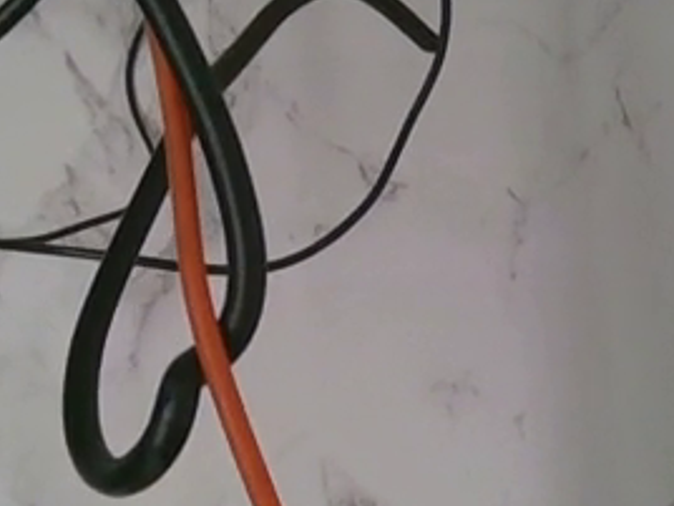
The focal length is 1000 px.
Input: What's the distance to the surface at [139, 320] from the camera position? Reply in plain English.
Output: It's roughly 24.7 centimeters from the lens.
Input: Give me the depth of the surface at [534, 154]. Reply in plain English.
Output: Roughly 26.7 centimeters.
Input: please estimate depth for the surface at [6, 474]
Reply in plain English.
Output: I'd say 23.8 centimeters.
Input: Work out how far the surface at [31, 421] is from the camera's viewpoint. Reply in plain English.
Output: I'd estimate 24.0 centimeters.
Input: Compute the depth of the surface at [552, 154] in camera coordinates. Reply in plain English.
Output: Depth: 26.8 centimeters.
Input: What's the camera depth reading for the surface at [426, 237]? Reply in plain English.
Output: Its depth is about 26.0 centimeters.
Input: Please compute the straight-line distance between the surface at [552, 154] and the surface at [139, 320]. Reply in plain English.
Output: 11.7 centimeters
